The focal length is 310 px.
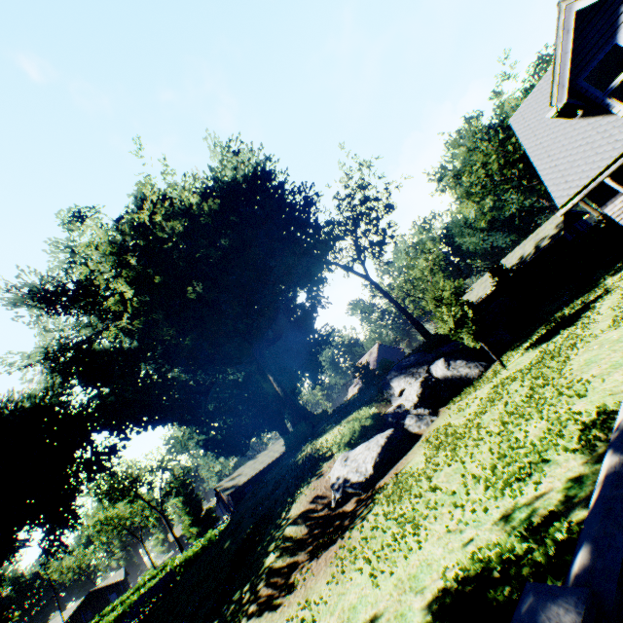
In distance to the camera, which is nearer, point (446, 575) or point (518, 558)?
point (518, 558)

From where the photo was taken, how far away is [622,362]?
6.70 m

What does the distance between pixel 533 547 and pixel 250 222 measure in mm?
27709

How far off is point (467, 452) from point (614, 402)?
12.3 ft

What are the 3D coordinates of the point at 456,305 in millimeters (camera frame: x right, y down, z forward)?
(6725, -294, 14492)

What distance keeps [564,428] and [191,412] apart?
2891 cm

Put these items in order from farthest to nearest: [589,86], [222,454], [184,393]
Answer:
[222,454]
[184,393]
[589,86]

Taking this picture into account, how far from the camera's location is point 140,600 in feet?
71.4

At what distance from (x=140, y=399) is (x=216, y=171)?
20.4m

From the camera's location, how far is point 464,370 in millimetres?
16781

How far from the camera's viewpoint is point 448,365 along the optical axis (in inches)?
679

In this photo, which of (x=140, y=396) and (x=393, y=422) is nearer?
(x=393, y=422)

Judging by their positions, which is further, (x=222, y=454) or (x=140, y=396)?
(x=222, y=454)

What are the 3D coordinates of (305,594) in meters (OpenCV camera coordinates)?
(-0.15, 6.86, 7.55)

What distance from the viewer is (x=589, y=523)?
2527mm

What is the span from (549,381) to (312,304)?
3108 centimetres

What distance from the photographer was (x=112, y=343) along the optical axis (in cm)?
2862

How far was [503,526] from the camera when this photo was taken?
15.7 ft

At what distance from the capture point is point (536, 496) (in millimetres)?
4859

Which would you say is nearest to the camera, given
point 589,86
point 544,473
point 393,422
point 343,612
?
point 544,473

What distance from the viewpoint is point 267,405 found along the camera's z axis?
4306 cm

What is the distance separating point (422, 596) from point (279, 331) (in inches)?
1259

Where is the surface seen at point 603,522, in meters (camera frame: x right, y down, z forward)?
(2.29, 1.66, 2.45)
